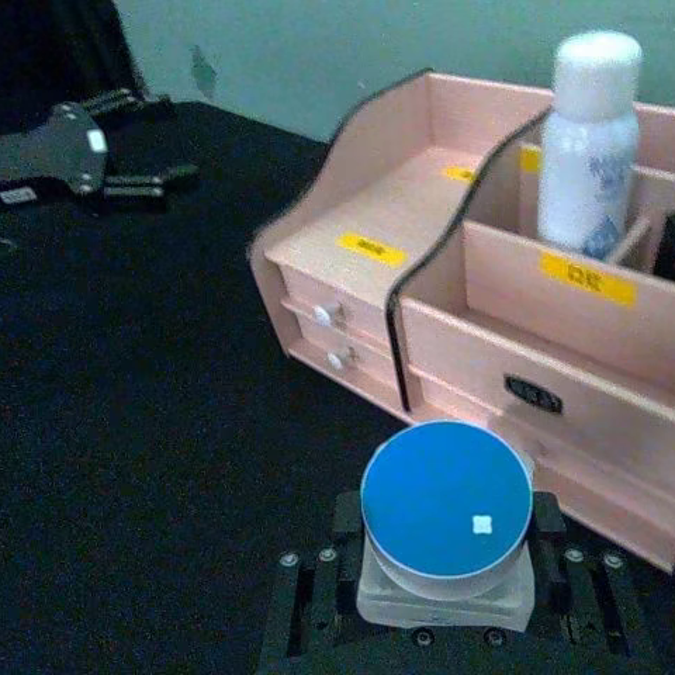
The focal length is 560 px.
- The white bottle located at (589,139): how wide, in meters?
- Maybe 0.043 meters.
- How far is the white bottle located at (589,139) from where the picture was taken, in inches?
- The white bottle located at (589,139) sits about 9.5 inches away.
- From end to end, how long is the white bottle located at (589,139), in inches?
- It comes to about 3.8 inches.
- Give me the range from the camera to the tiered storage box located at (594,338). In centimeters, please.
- I'd estimate 28.8 centimeters.
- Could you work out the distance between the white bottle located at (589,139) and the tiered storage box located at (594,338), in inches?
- Roughly 3.9 inches.
